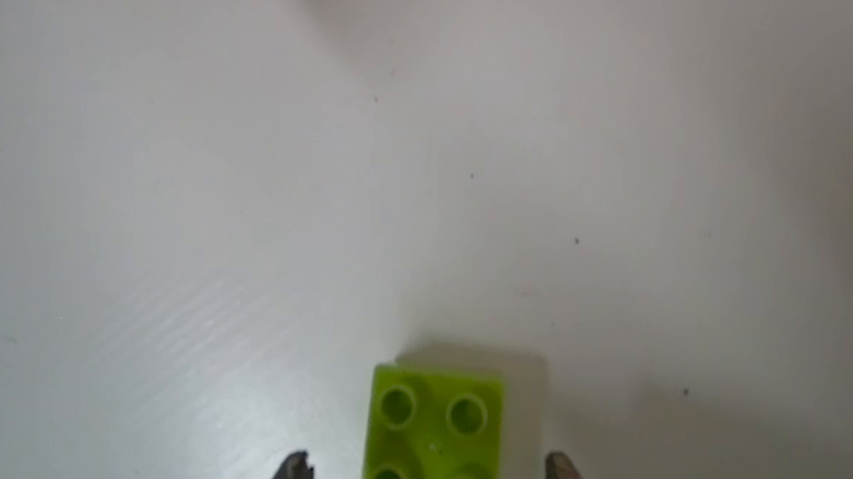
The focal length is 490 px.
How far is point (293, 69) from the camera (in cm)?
15.5
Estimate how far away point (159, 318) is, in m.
0.14
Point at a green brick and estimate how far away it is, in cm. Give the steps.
Position in the image: (437, 409)
Endpoints: (366, 442), (498, 457)
Span in the image = √((498 − 366)² + (457 − 442)²) = 133 px
Actual span ≈ 3.1 cm
Depth = focal length × actual span ÷ span in the image = 490 × 3.1 ÷ 133 = 11.4 cm
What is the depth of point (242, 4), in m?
0.16
